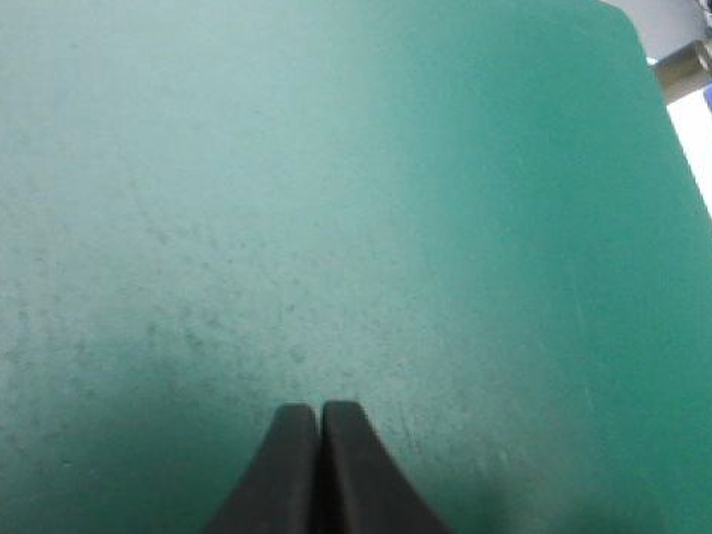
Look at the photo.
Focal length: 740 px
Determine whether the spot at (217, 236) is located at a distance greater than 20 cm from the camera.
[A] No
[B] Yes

B

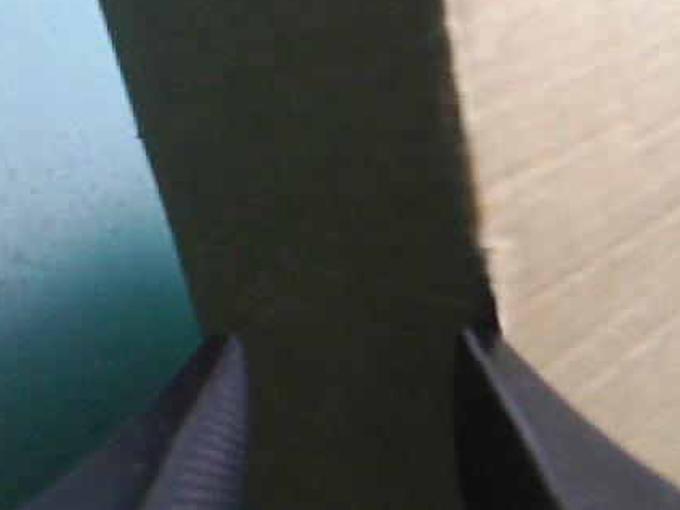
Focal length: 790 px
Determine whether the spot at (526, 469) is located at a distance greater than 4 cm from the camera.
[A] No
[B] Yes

B

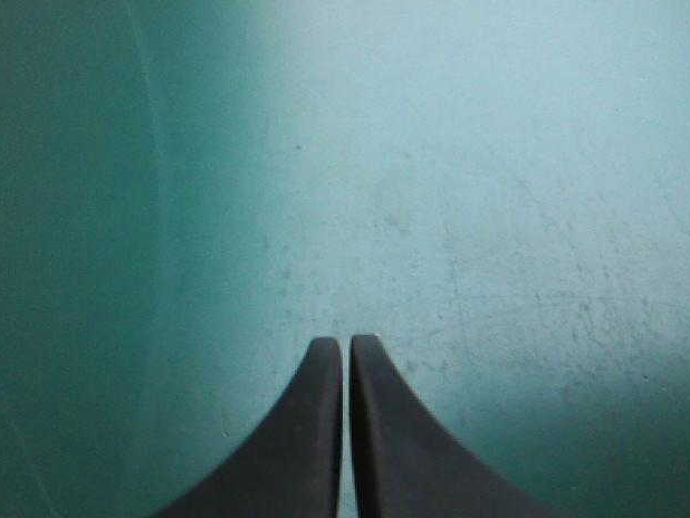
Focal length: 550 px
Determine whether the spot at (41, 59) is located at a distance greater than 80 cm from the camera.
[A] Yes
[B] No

B

